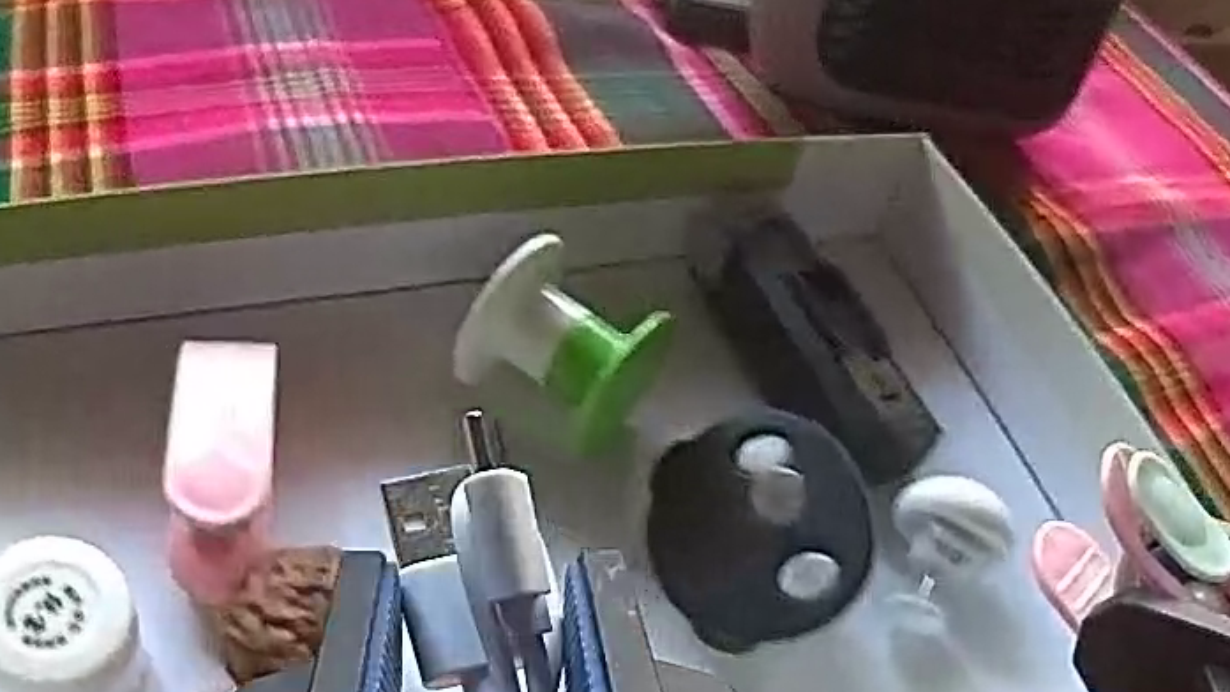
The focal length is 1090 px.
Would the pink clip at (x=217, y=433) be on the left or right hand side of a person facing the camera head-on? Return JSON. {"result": "right"}
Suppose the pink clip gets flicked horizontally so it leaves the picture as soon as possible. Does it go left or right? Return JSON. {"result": "left"}
